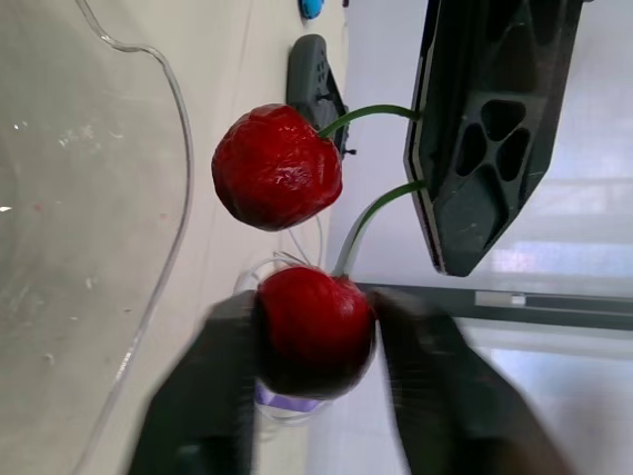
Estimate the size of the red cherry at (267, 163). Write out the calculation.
True span ≈ 2.8 cm
Endpoints: (231, 127), (316, 213)
Span in the image = √((316 - 231)² + (213 - 127)²) = 121 px
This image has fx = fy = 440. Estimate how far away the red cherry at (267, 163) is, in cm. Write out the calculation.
Distance = focal length · true span / span in the image = 440 · 2.8 / 121 = 10.2 cm
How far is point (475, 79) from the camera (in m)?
0.08
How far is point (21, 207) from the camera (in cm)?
16.8
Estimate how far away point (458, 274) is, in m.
0.10
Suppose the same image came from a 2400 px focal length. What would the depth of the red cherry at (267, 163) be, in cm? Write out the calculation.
Distance = focal length · true span / span in the image = 2400 · 2.8 / 121 = 55.5 cm
